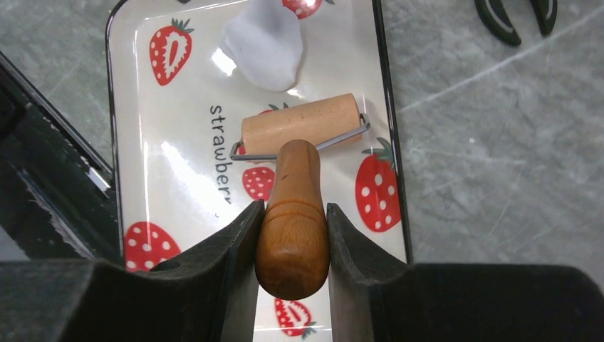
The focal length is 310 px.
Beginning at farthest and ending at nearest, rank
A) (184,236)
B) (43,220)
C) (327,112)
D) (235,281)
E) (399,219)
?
1. (43,220)
2. (184,236)
3. (399,219)
4. (327,112)
5. (235,281)

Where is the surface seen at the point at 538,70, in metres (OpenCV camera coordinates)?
(0.195, -0.083, 0.257)

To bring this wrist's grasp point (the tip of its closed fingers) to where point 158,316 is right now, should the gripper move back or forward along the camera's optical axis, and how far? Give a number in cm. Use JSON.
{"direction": "back", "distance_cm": 9.8}

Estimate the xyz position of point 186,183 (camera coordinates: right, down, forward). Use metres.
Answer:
(-0.117, 0.013, 0.299)

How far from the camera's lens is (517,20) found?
0.857 ft

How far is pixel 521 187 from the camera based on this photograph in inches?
10.07

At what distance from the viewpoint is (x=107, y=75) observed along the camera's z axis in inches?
12.20

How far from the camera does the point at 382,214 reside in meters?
0.27

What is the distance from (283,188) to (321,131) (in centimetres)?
11.5

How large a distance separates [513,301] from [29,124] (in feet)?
1.46

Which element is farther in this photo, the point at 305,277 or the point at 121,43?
the point at 121,43

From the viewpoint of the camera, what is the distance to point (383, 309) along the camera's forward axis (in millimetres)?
50

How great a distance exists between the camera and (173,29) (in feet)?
1.01

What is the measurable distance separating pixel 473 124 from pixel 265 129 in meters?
0.18

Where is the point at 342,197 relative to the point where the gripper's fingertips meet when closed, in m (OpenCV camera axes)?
(0.036, 0.006, 0.126)

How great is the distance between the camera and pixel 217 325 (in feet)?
0.24

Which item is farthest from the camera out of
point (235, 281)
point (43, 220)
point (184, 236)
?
point (43, 220)

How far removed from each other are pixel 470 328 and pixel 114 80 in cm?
37.1

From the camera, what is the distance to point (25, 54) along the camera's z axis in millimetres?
338

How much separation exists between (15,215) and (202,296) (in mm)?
391

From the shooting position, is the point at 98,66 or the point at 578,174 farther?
the point at 98,66

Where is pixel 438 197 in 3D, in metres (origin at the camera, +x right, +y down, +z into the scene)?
(0.113, 0.024, 0.265)

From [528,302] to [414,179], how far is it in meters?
0.25

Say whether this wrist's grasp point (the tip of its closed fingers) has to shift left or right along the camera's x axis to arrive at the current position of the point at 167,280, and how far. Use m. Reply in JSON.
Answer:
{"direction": "left", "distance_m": 0.016}

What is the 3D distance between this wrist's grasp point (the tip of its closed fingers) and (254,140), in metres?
0.12

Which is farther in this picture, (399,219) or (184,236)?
(184,236)

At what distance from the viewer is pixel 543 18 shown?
9.92 inches
